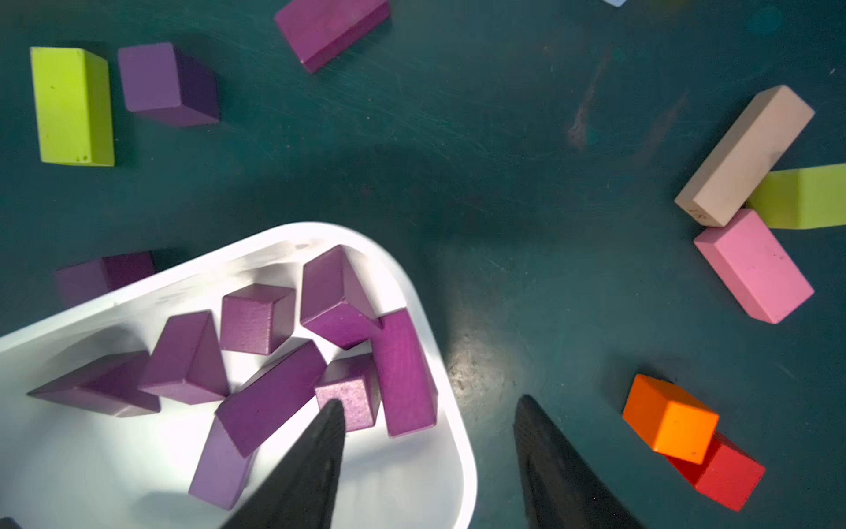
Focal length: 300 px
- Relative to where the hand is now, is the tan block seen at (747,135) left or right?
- right
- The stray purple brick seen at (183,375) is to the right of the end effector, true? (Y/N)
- N
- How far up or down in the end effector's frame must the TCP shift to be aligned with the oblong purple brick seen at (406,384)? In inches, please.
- down 2 in
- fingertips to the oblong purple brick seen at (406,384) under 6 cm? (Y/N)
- N
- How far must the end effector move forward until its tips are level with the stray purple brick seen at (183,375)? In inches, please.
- 2 in
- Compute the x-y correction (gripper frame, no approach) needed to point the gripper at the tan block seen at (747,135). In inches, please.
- right 7 in, up 3 in
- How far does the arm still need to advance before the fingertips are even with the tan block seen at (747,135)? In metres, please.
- 0.12 m
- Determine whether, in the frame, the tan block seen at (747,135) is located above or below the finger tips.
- above
